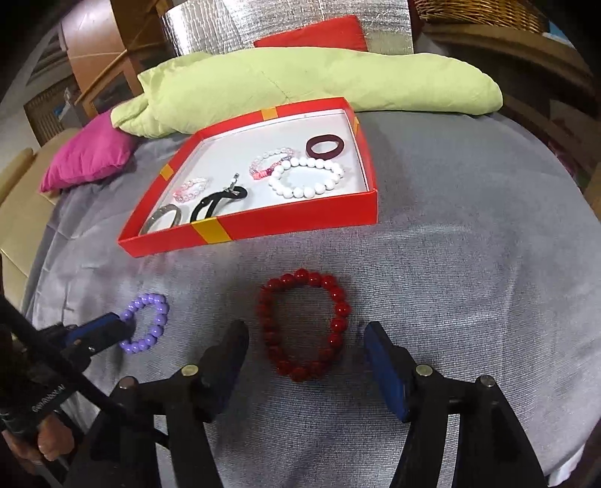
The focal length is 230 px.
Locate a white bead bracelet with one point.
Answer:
(306, 178)

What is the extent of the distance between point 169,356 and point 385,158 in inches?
10.61

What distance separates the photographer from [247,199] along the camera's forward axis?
8.27 inches

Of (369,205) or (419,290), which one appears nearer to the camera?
(419,290)

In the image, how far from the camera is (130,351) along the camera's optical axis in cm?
14.2

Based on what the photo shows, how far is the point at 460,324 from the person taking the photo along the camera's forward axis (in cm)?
11.0

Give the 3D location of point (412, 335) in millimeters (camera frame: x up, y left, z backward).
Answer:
(-40, -61, -115)

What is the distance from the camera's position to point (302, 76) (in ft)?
0.961

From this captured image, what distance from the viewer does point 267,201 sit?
0.659 feet

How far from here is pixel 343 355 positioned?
0.118 meters

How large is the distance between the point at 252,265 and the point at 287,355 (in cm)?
7.2

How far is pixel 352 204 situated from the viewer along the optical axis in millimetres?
149

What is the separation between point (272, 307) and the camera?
0.143 meters

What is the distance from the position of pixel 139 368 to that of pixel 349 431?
159mm

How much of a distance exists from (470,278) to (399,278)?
0.169 feet

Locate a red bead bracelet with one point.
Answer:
(340,311)

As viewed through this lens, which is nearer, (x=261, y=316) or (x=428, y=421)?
(x=428, y=421)

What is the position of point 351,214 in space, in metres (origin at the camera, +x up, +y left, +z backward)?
(0.035, -0.033, -0.157)

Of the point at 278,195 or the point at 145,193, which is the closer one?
the point at 278,195
